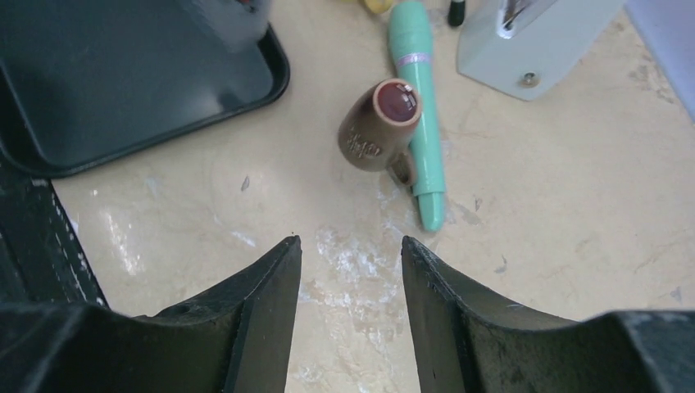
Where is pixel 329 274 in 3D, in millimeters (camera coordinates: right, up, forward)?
(-22, -68, 330)

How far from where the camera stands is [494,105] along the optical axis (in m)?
0.408

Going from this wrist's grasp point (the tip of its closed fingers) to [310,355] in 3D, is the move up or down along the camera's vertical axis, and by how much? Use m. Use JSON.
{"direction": "down", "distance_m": 0.110}

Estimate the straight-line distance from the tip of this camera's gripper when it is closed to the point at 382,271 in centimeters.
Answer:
19.9

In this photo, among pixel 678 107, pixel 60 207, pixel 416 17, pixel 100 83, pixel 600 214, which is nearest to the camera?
pixel 60 207

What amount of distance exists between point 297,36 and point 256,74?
63 mm

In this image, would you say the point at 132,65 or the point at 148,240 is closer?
the point at 148,240

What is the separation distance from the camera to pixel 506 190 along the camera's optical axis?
0.389 m

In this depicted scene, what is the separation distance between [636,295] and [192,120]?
51.0 centimetres

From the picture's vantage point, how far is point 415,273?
0.120 m

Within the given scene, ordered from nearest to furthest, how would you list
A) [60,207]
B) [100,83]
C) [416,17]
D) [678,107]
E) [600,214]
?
[60,207]
[100,83]
[416,17]
[600,214]
[678,107]

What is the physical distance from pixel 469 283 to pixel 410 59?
30.4 centimetres

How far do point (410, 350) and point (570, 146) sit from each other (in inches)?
11.93

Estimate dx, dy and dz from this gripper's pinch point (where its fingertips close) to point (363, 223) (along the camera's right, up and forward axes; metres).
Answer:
(0.011, 0.004, 0.198)

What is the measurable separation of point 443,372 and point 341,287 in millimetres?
248

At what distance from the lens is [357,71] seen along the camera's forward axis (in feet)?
1.238

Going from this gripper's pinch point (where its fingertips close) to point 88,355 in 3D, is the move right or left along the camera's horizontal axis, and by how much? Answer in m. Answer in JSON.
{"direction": "left", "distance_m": 0.022}

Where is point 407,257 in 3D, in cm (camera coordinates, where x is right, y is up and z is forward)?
(2.1, -2.2, 13.7)

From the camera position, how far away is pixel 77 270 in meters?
0.284

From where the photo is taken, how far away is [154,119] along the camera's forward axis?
32.0 cm

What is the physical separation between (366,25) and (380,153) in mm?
170

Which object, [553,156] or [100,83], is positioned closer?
[100,83]

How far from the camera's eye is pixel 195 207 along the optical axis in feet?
1.035

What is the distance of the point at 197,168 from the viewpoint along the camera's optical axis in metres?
0.322

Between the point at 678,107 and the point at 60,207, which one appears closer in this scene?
the point at 60,207

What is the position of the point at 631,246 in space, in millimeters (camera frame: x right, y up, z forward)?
(325, -53, 412)

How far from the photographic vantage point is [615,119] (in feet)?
1.463
